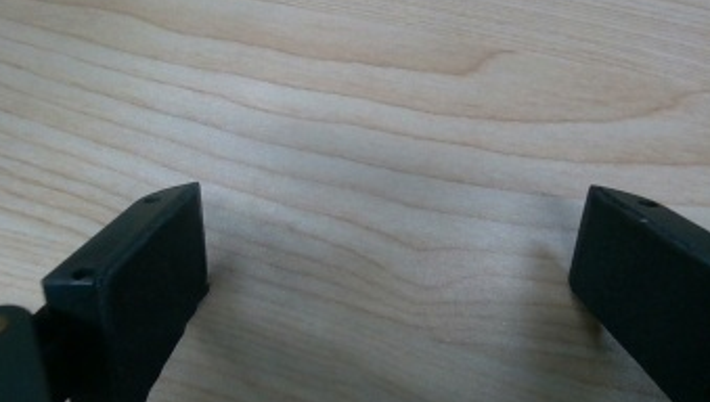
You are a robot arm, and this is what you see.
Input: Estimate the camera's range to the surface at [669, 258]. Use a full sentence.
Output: The photo places the surface at [669, 258] at a depth of 2.7 inches.
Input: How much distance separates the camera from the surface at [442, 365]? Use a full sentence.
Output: The range from the camera to the surface at [442, 365] is 3.7 inches.
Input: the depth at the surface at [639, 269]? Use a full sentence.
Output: Measured from the camera, the surface at [639, 269] is 2.9 inches away.
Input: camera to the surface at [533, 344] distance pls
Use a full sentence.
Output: The distance between the lens and the surface at [533, 344] is 3.8 inches.
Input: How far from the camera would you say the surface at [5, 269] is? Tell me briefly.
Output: The surface at [5, 269] sits 4.0 inches from the camera.
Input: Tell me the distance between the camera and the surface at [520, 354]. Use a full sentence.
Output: The camera sees the surface at [520, 354] at a depth of 3.7 inches.
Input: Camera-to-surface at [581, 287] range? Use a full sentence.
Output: Relative to the camera, the surface at [581, 287] sits at a depth of 3.8 inches.
